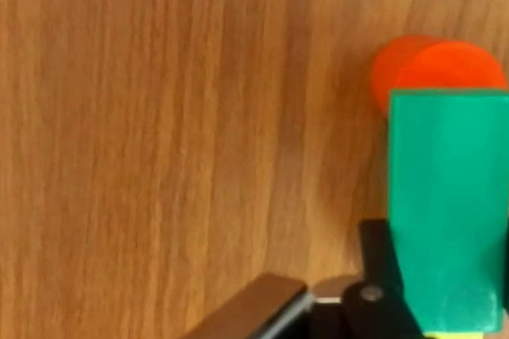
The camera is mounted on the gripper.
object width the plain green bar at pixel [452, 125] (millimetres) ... 29
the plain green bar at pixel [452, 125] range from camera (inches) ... 6.2
